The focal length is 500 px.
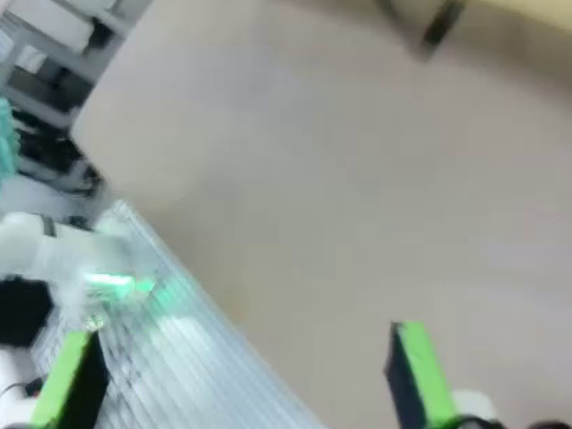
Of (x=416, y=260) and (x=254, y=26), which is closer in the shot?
(x=416, y=260)

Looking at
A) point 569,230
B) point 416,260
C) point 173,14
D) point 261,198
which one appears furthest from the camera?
point 173,14

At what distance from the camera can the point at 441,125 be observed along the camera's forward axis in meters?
0.509

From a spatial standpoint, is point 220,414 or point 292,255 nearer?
point 292,255

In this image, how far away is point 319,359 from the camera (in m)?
0.507

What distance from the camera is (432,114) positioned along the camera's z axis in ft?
1.702

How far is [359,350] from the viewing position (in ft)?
1.587

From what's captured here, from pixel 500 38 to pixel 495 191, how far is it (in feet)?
0.590

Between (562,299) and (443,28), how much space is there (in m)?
0.332

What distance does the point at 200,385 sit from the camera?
29.87 inches

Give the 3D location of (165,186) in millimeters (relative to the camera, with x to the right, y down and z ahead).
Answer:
(-178, -42, 727)

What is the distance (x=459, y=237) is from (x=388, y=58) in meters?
0.237

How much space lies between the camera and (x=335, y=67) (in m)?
0.613

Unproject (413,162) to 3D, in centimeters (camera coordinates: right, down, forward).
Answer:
(13.5, -5.4, 51.5)

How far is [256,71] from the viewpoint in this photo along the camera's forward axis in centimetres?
69.2

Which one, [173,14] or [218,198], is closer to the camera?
[218,198]

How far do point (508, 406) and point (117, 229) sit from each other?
0.825 m

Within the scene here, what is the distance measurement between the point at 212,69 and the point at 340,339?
0.464 metres

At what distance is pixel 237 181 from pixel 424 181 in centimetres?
25.2

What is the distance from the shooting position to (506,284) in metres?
0.422

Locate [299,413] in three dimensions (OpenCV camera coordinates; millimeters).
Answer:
(24, 272, 651)

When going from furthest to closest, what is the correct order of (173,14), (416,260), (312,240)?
(173,14), (312,240), (416,260)

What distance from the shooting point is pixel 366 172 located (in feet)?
1.781
